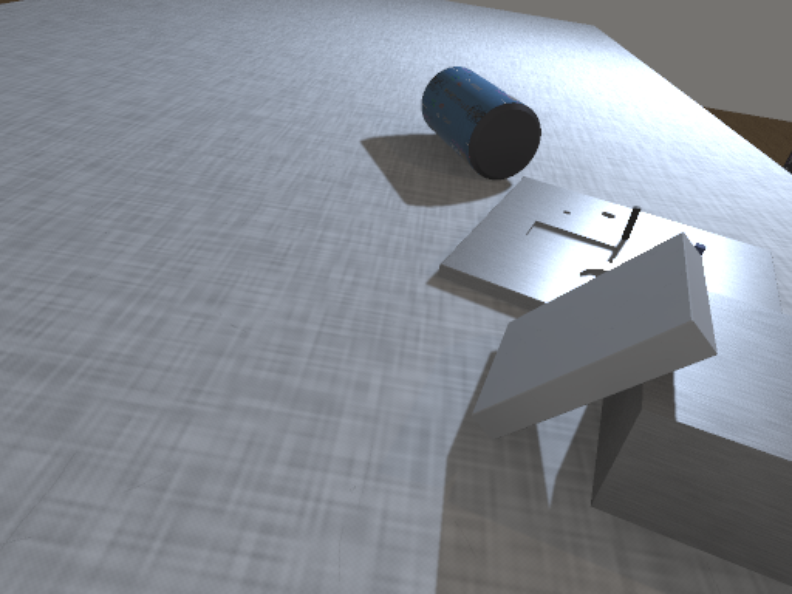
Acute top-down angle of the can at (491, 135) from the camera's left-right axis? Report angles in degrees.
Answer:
72
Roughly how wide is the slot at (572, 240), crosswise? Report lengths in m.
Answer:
0.028
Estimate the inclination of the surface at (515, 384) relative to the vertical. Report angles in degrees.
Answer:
39
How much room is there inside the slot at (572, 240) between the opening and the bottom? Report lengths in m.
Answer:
0.003
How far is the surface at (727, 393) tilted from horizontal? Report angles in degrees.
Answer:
0
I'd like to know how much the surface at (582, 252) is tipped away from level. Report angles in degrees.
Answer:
7
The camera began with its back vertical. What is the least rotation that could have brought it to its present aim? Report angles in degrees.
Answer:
33
